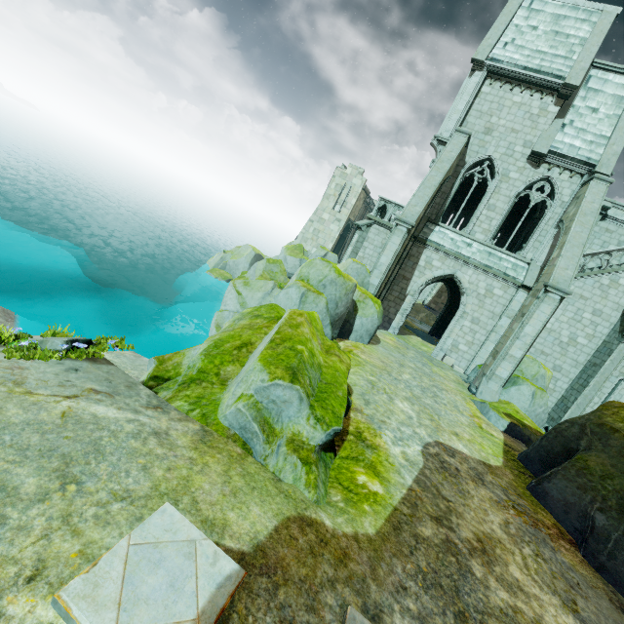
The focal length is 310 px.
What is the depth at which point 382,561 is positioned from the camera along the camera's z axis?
13.0 feet

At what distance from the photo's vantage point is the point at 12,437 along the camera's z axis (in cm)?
314

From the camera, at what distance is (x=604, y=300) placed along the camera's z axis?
16969 millimetres

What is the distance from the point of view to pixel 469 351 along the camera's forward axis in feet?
59.5

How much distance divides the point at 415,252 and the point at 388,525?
16476 millimetres

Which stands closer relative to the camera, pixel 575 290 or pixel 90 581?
pixel 90 581

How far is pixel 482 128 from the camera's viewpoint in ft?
58.4

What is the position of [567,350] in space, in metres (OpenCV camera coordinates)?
(14.50, 2.18, 17.67)

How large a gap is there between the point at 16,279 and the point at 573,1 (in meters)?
39.3

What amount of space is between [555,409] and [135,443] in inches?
848

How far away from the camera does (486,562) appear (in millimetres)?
4816

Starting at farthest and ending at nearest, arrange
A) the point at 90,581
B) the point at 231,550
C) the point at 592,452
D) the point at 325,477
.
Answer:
the point at 592,452, the point at 325,477, the point at 231,550, the point at 90,581

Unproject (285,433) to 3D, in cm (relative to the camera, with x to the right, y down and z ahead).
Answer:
(-43, 196, 504)

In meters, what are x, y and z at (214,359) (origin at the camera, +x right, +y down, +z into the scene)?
(-2.12, 1.02, 6.74)

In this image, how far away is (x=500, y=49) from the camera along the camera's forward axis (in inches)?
677

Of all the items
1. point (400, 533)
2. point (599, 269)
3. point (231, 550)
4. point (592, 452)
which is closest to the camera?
point (231, 550)

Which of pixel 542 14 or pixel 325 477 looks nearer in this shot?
pixel 325 477

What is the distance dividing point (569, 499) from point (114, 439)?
30.3ft

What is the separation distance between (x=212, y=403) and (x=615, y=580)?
26.3 ft

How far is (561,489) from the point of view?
728 centimetres

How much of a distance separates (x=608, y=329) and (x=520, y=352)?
7.89 meters

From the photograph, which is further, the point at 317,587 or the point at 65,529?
the point at 317,587

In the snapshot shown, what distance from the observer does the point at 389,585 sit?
3672mm
